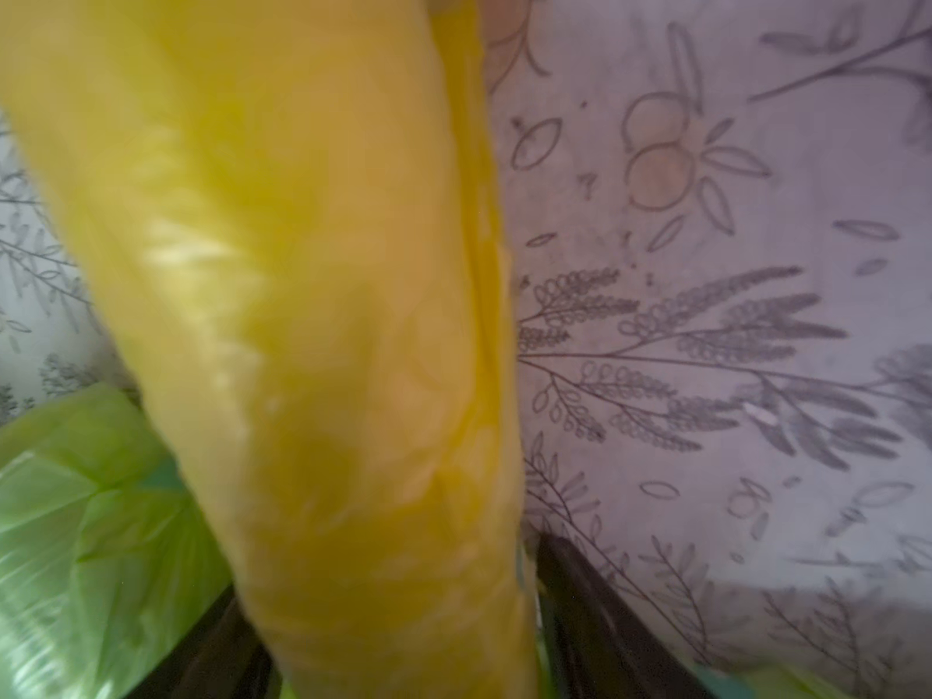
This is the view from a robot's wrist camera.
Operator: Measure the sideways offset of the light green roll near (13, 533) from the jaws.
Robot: left 8.3cm
